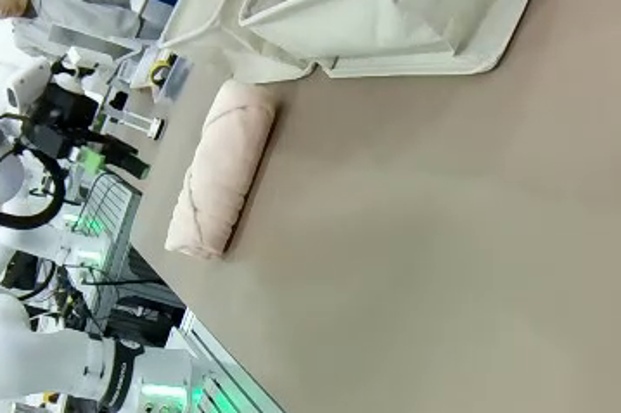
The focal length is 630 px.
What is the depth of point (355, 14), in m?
0.424
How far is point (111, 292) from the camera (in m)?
1.964
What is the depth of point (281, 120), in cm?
72.3
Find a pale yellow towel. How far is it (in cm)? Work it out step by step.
Location: (241, 116)
Edge pixels: (191, 254), (251, 86)
Apparent span = sqrt((251 - 191)^2 + (254 - 86)^2) = 178 px
Physical span: about 20.8 cm
Distance = focal length * physical span / apparent span = 630 * 20.8 / 178 = 73.6 cm
